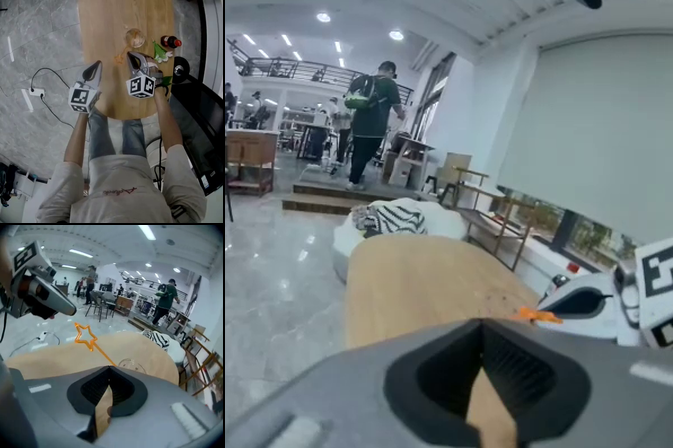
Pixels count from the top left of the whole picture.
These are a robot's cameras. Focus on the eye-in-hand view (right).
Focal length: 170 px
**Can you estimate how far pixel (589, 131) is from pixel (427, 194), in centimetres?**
~148.1 cm

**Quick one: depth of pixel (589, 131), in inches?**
~36.8 in

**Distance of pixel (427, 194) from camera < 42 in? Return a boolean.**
False

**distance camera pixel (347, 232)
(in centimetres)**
~98.2 cm

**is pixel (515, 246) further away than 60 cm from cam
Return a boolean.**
True

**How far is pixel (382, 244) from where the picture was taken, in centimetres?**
~51.4 cm

